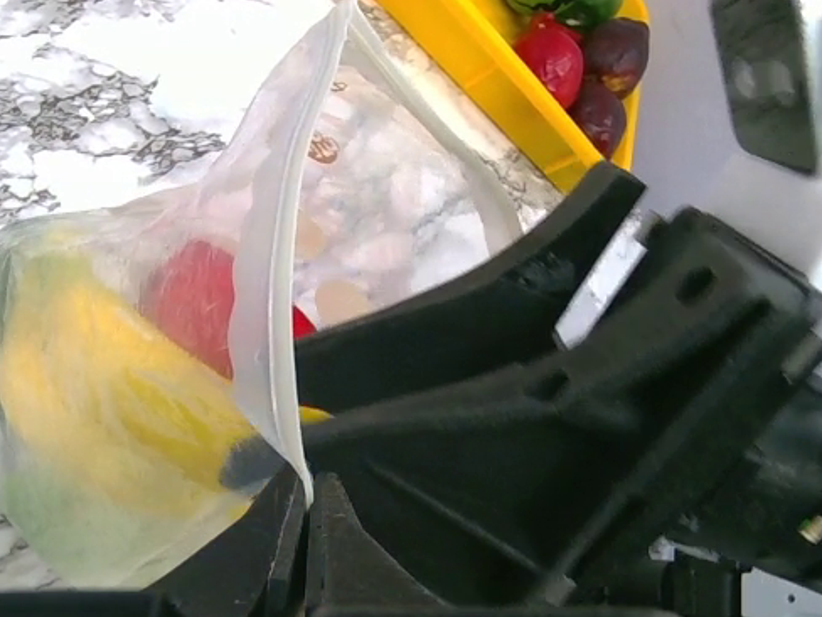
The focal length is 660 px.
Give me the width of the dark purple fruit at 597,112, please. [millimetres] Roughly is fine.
approx. 57 millimetres
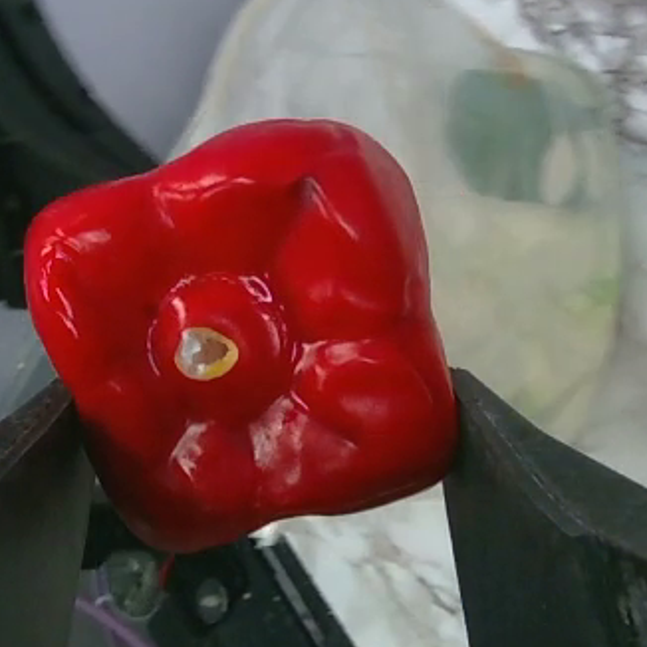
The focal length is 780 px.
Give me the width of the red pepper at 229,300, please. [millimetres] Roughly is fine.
approx. 60 millimetres
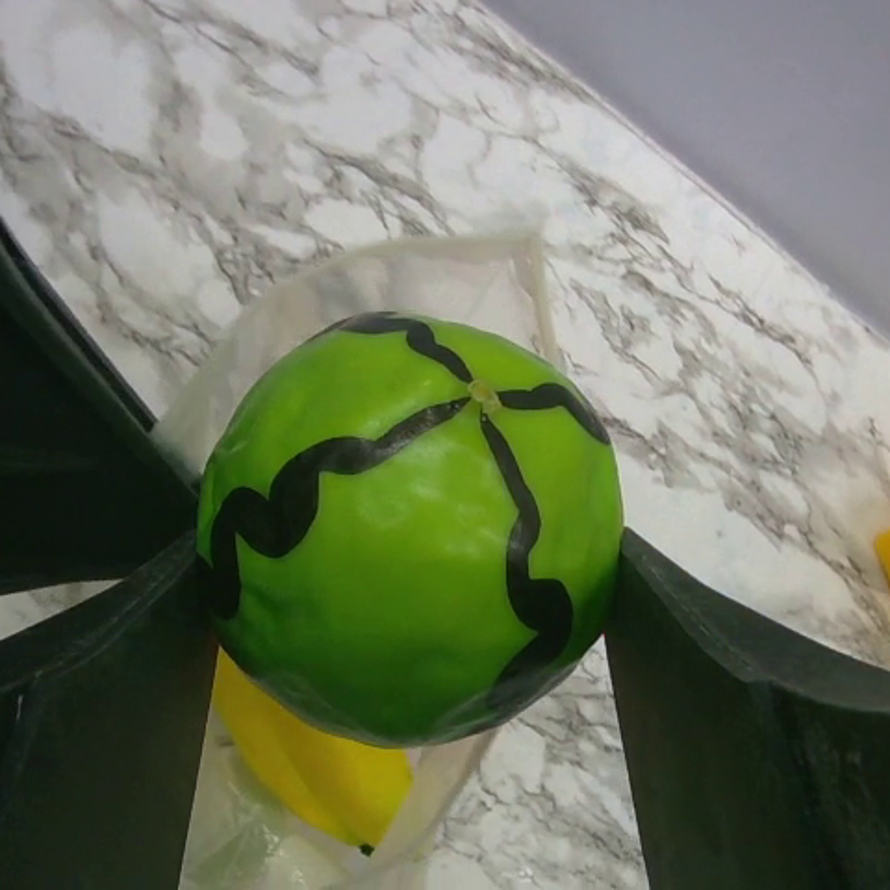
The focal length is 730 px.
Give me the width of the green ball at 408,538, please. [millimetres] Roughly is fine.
approx. 70 millimetres
